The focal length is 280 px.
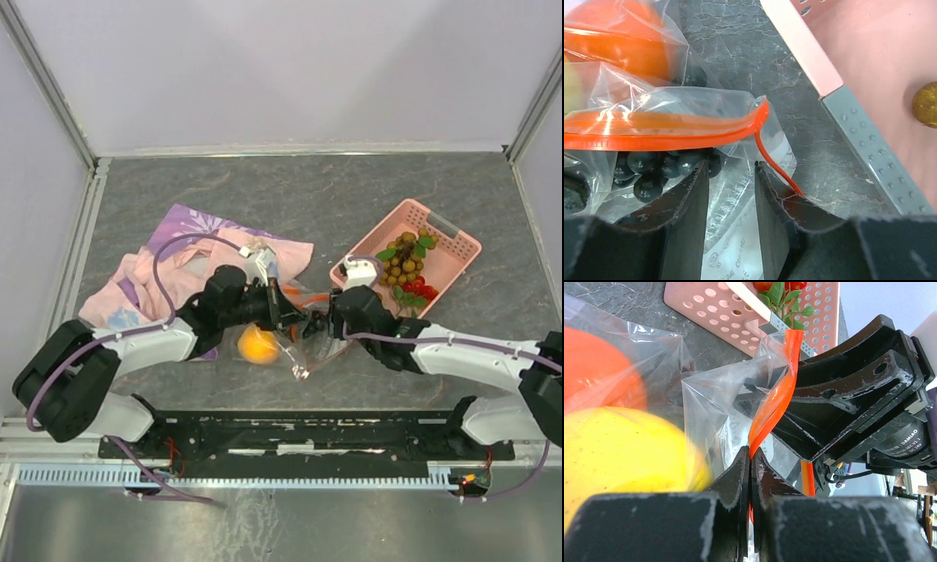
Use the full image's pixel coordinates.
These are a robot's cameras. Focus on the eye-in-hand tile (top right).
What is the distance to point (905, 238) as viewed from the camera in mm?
34

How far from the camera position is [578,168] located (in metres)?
0.117

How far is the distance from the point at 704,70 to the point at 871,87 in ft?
0.387

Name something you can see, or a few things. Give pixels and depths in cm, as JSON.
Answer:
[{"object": "stiffer orange zip strip", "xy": [649, 128], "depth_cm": 11.0}]

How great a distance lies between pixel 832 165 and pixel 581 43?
6.92 inches

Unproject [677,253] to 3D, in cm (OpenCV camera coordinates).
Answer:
(-1.7, 2.7, 6.5)

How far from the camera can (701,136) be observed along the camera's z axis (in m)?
0.114

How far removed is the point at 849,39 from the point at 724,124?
120mm

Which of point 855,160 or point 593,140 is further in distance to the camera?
point 855,160

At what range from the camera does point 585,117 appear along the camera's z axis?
0.347 feet

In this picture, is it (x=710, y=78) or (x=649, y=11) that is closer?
(x=649, y=11)

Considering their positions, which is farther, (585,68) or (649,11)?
(649,11)

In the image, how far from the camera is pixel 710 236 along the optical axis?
0.693 feet

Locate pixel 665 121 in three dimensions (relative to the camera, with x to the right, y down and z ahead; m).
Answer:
(-0.036, -0.008, 0.116)

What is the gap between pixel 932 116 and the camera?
17.1cm

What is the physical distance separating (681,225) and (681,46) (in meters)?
0.158

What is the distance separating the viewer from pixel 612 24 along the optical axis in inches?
6.36

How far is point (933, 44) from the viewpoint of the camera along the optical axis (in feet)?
0.589
